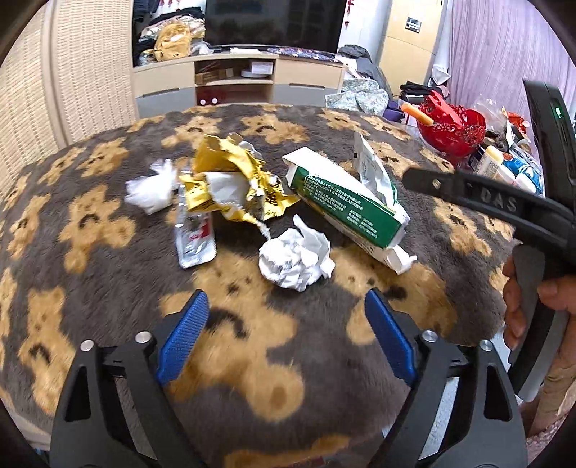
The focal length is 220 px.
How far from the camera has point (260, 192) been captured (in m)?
0.165

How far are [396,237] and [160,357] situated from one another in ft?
0.539

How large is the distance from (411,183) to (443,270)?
0.349 ft

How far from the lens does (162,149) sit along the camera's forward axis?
10.60 inches

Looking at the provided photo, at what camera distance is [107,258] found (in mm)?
148

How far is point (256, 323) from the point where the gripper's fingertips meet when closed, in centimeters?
3.5

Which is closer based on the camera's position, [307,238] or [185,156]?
[307,238]

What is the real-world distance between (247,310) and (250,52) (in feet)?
5.022

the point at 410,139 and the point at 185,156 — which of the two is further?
the point at 410,139

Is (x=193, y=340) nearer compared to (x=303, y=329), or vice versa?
(x=193, y=340)

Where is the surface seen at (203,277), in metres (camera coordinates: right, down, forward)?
(-0.064, 0.034, 0.155)

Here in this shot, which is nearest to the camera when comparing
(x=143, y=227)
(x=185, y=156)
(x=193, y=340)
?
(x=193, y=340)

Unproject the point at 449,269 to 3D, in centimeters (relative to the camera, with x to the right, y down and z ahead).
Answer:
(16.9, 4.0, 18.6)

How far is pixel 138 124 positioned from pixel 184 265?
1.239 ft

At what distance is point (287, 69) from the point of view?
1139 millimetres

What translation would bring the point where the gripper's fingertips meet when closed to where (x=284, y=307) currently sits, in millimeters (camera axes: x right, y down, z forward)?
(-3, 18, 19)

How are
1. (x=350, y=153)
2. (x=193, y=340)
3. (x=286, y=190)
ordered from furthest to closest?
1. (x=350, y=153)
2. (x=286, y=190)
3. (x=193, y=340)

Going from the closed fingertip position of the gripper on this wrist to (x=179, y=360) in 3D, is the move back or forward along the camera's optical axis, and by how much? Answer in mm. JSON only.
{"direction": "back", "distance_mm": 57}

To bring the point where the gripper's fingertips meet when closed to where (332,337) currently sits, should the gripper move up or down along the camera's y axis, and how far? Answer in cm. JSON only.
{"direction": "down", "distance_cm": 3.8}

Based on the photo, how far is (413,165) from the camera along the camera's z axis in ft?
1.081

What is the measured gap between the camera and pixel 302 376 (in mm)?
118

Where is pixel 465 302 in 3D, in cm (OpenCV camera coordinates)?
(17.6, 7.0, 16.1)

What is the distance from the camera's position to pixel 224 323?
0.444 ft

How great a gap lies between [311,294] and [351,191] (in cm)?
8.4

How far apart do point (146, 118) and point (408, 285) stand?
530 millimetres

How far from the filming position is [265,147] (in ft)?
0.957

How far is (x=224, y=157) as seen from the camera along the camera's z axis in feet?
0.444
